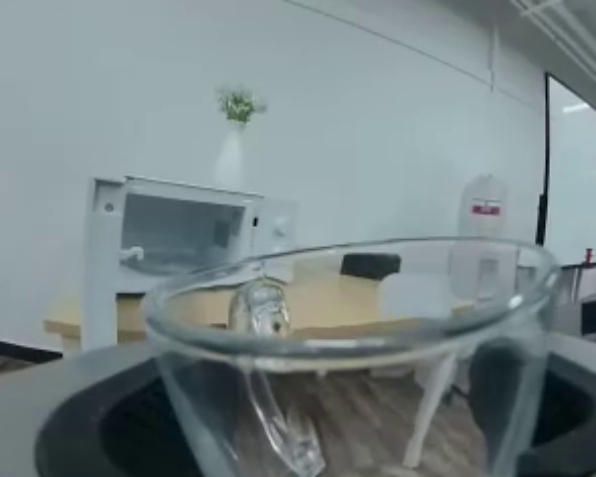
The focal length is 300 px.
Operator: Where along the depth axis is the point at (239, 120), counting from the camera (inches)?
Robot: 34.3
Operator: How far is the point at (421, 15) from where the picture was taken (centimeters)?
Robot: 174.6
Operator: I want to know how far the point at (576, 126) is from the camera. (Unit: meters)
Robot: 1.076
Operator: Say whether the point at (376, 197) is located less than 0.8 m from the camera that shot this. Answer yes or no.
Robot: No.
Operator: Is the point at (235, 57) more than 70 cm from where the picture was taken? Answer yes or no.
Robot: Yes.
